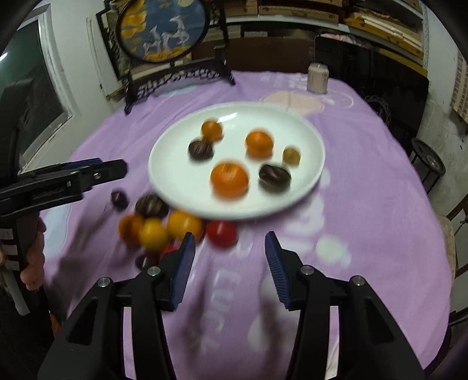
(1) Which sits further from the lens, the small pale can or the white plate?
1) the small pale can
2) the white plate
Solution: 1
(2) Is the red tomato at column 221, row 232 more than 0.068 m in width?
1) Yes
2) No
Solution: 2
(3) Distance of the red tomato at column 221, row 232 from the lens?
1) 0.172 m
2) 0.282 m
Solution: 1
